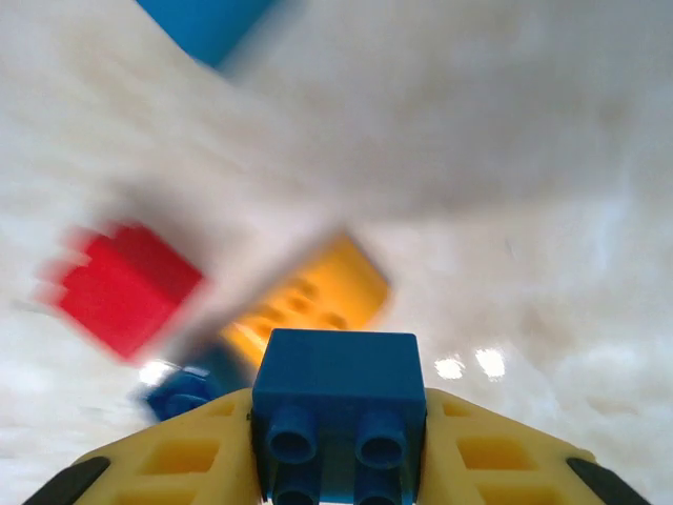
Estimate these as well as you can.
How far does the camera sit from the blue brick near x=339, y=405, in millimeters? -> Roughly 76 mm
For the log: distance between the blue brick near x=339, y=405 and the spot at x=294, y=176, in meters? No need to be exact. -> Roughly 0.10 m
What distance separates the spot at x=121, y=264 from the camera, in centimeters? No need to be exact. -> Roughly 14 cm
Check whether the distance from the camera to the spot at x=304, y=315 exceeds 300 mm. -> Nope
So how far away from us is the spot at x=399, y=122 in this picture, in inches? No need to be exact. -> Roughly 6 in
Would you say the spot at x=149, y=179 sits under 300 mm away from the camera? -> Yep
